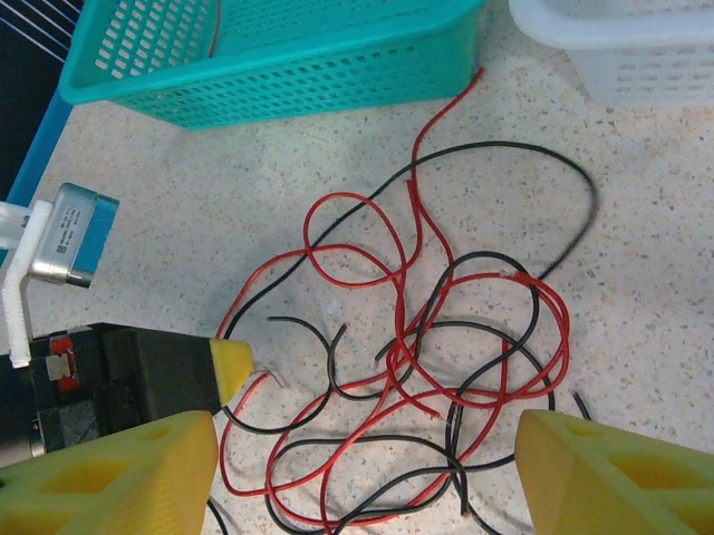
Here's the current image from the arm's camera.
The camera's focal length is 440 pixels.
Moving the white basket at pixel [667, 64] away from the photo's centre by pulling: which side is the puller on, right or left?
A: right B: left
A
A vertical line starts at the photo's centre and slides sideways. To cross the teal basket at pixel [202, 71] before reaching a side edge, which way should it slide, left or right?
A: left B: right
A
